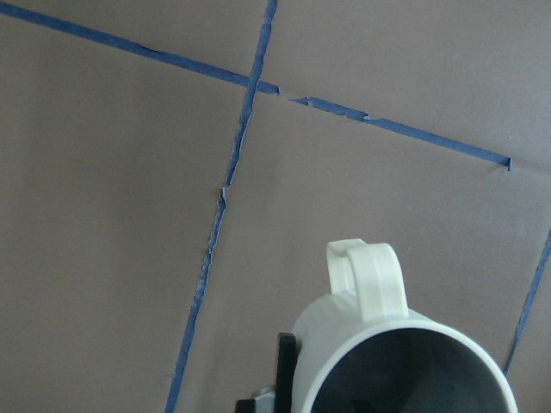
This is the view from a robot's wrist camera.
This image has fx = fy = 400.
1. For this image, determine the depth of the spot at pixel column 530, row 397.
A) 51.6 cm
B) 94.1 cm
C) 171.6 cm
A
2. The spot at pixel column 434, row 175 is less than 60 cm from camera, true?
A) No
B) Yes
B
3. How far away from the viewer does the spot at pixel column 48, row 20 sit?
A) 66.0 cm
B) 34.9 cm
B
